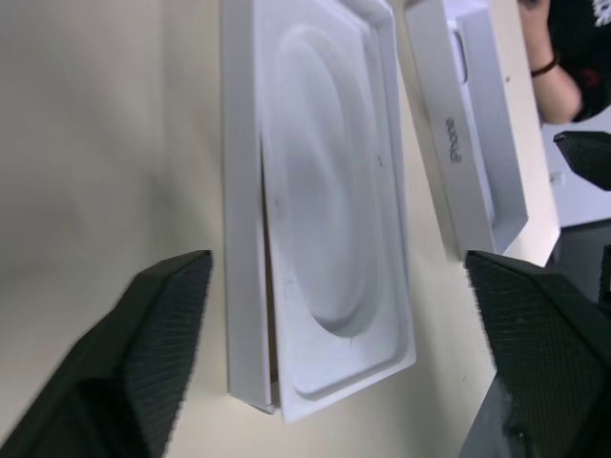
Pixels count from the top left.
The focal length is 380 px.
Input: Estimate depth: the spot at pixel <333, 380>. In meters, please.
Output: Maybe 0.140m.
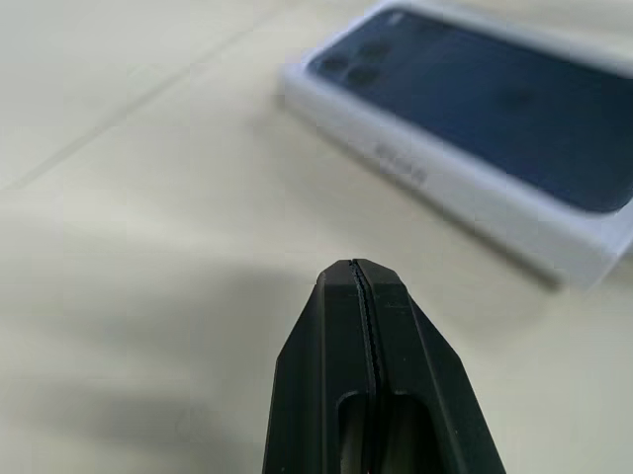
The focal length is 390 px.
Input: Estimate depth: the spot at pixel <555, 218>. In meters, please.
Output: Maybe 0.107m.
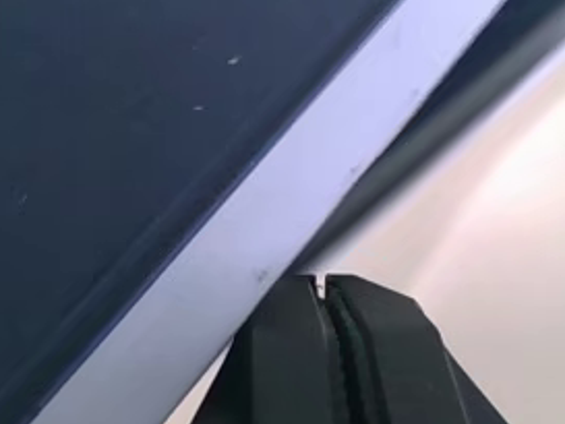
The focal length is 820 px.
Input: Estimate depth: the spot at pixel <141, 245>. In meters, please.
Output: Maybe 0.093m.
